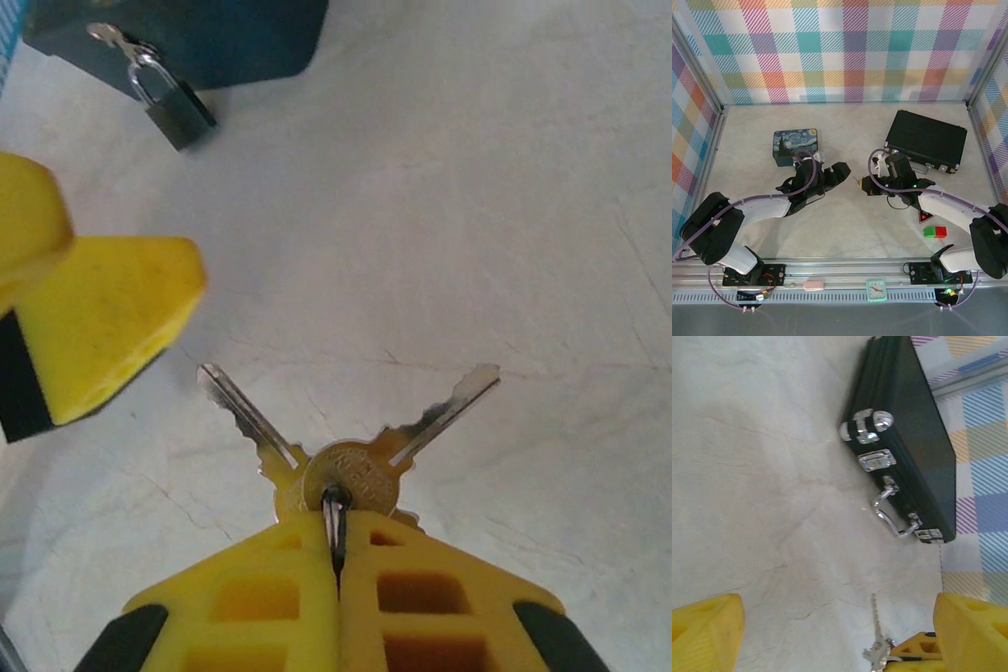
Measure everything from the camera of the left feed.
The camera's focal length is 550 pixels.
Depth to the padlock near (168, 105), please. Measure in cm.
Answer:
29.5 centimetres
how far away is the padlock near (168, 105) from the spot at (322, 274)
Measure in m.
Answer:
0.139 metres
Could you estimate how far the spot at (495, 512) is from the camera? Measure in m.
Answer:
0.179 metres
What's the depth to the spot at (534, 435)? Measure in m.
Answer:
0.176 metres
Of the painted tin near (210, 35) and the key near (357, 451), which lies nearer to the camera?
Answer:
the key
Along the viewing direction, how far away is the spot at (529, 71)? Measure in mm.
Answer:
199 millimetres
